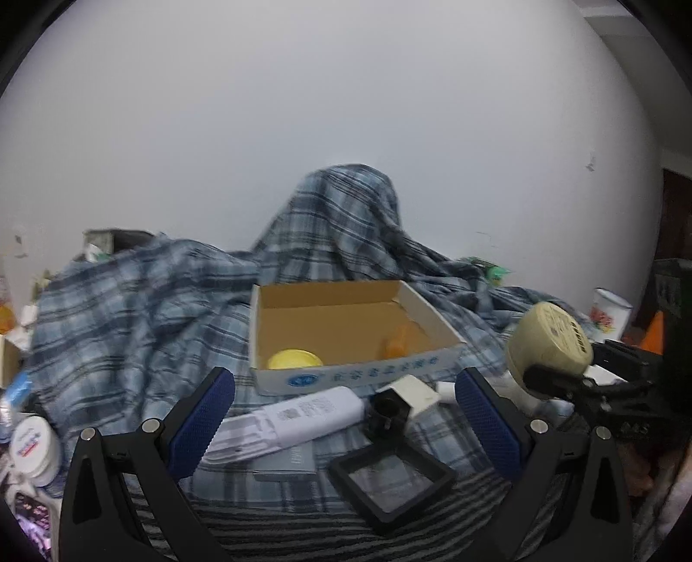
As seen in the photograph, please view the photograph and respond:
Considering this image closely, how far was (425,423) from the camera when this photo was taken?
22.7cm

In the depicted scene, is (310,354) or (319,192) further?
(319,192)

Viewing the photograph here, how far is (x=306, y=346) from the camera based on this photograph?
0.329m

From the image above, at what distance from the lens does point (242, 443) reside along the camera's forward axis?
15.4cm

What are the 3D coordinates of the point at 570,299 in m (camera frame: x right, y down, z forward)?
(1.160, 0.042, 1.005)

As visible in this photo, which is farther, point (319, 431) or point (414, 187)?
point (414, 187)

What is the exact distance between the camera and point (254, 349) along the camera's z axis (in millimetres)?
252

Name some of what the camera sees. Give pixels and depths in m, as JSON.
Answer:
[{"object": "plaid cloth", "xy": [129, 328], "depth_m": 0.254}, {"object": "black square case", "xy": [391, 486], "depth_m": 0.164}, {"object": "yellow lid", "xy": [295, 359], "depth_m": 0.283}, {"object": "open cardboard box", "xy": [437, 322], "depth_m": 0.352}]

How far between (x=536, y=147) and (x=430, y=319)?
0.767 meters

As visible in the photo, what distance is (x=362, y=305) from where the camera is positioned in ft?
1.438

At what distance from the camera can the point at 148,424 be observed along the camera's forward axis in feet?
0.197

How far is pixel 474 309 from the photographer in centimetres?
43.5

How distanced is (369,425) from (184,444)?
0.174 meters

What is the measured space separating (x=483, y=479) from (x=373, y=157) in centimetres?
58.6

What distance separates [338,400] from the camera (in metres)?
0.212

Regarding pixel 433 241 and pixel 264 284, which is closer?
pixel 264 284

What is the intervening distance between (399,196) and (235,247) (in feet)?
1.267

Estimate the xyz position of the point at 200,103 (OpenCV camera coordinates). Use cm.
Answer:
(-29.5, -38.3, 38.1)
